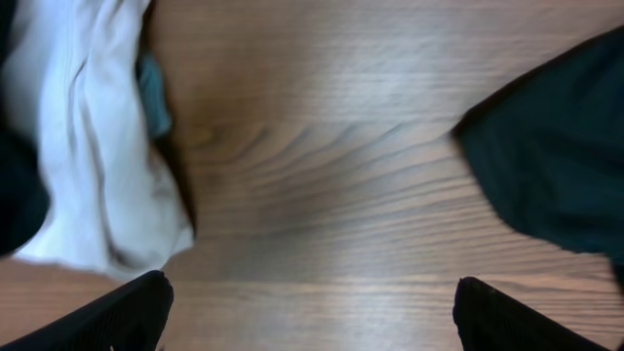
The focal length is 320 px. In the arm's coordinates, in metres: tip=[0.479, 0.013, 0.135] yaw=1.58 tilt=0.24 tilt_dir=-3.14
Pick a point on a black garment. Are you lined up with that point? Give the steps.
Black garment: at (24, 201)
Going straight down, the gripper lands at: (312, 182)
Offset right in the image ≈ -0.156 m
Offset up in the image ≈ 0.002 m
Image right, in the arm's axes = (cos(yaw), sin(yaw)) = (cos(1.58), sin(1.58)) = (-0.009, 1.000)
Image up, in the arm's axes = (-sin(yaw), cos(yaw)) = (-1.000, -0.009)
Move = offset right · image right + offset up · image up = -0.156 · (-0.009, 1.000) + 0.002 · (-1.000, -0.009) = (-0.001, -0.156) m
New position = tip + move = (0.479, 0.013) + (-0.001, -0.156) = (0.478, -0.143) m
Length of the move = √((-0.001)² + (-0.156)²) = 0.156 m
Lined up (within 0.02 m)? 0.156 ≥ 0.02, so no
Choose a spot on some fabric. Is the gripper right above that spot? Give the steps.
Fabric: at (115, 229)
Going straight down, the gripper lands at: (312, 182)
Offset right in the image ≈ -0.125 m
Offset up in the image ≈ -0.024 m
Image right, in the arm's axes = (cos(yaw), sin(yaw)) = (cos(1.58), sin(1.58)) = (-0.009, 1.000)
Image up, in the arm's axes = (-sin(yaw), cos(yaw)) = (-1.000, -0.009)
Move = offset right · image right + offset up · image up = -0.125 · (-0.009, 1.000) + (-0.024) · (-1.000, -0.009) = (0.025, -0.125) m
New position = tip + move = (0.479, 0.013) + (0.025, -0.125) = (0.504, -0.112) m
Length of the move = √(0.025² + (-0.125)²) = 0.127 m
Lined up (within 0.02 m)? 0.127 ≥ 0.02, so no
